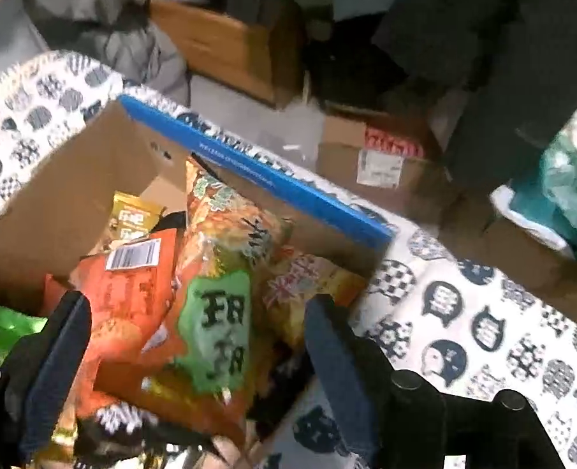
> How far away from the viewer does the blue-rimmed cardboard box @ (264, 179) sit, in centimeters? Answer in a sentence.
The depth is 24.7 cm.
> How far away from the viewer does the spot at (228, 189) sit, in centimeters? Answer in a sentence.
The depth is 22.3 cm.
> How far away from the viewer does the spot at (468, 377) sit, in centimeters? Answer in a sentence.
The depth is 27.7 cm.
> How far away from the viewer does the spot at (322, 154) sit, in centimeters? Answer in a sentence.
The depth is 65.2 cm.
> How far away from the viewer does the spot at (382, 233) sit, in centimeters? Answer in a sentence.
The depth is 22.0 cm.
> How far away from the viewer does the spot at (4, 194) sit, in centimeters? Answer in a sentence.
The depth is 36.2 cm.
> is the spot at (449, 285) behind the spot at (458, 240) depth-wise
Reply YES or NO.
NO.
